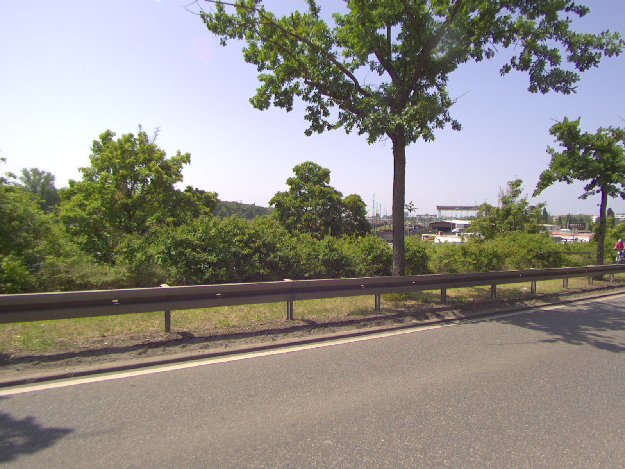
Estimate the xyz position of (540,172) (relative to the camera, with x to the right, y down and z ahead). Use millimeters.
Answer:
(9194, -2390, 15972)

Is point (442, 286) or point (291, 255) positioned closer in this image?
point (442, 286)

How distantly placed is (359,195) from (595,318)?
13.1 m

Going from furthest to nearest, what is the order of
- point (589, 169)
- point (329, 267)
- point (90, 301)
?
1. point (589, 169)
2. point (329, 267)
3. point (90, 301)

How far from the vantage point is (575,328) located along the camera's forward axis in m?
6.82

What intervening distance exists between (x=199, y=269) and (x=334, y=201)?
10.1 meters

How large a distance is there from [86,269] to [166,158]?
5.08 m

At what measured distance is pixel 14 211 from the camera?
7.95 meters

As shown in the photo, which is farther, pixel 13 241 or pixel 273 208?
pixel 273 208

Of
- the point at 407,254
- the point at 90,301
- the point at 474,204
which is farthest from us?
the point at 474,204

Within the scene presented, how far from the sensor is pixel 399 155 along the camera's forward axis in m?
8.46

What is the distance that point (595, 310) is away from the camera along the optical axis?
342 inches

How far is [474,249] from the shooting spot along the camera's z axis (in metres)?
15.9

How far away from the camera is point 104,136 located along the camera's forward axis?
11.8 meters

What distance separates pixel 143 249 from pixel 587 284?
534 inches

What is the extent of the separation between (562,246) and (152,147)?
24.5m

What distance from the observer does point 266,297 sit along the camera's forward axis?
575cm

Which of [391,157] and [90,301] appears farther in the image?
[391,157]

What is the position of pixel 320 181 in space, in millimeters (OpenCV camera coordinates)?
(365, -2481, 18821)

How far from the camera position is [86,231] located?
32.9 ft

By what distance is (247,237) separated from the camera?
1066cm

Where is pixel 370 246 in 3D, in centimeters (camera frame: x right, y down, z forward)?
(194, 37, 1293)

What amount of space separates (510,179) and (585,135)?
31.6ft
